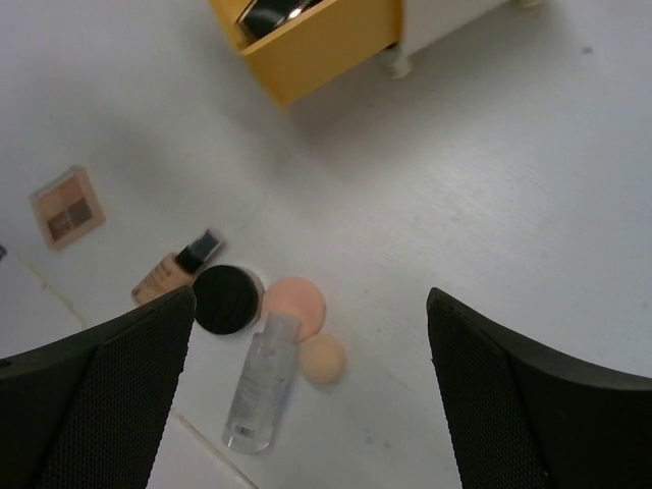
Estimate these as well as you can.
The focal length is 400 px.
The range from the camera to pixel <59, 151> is 0.432 m.
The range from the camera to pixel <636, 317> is 0.310 m.
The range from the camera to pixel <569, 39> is 0.340 m.
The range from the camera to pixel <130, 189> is 0.410 m.
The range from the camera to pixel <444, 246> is 0.344 m.
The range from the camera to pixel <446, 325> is 0.123 m.
